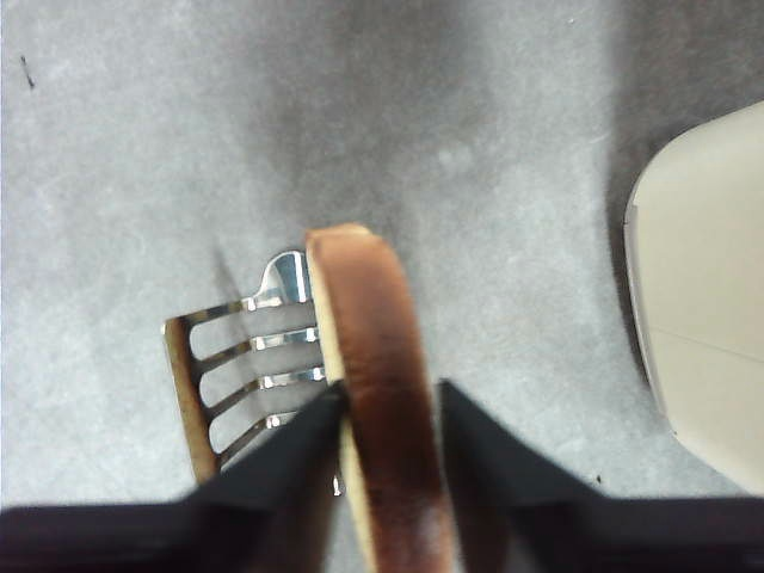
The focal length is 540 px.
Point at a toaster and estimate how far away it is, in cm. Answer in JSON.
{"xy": [704, 324], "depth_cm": 19.1}
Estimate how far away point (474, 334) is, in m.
0.259
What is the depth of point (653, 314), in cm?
22.4
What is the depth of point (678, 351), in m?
0.213
